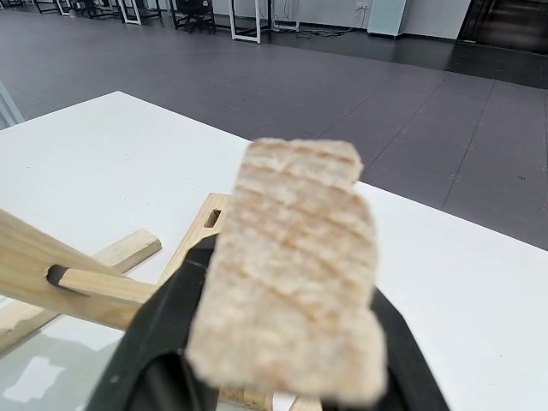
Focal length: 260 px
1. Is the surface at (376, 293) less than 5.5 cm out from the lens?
no
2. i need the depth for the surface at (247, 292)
6.7 cm
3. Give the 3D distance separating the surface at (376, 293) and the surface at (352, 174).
3.3 cm
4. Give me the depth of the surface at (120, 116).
54.0 cm
